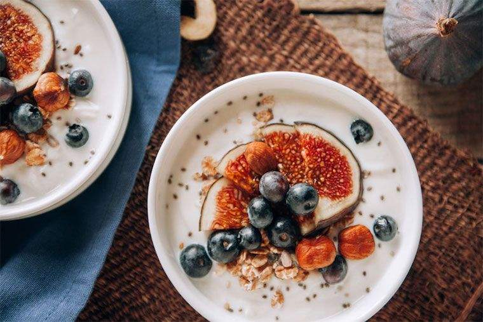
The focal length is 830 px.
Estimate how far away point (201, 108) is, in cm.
35.3
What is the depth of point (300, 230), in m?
0.34
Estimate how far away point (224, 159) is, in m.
0.35
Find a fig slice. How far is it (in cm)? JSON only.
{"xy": [316, 170], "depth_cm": 35.0}
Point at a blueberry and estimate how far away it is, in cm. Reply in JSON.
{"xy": [302, 199], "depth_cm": 33.2}
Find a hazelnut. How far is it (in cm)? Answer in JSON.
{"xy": [315, 253], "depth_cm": 34.0}
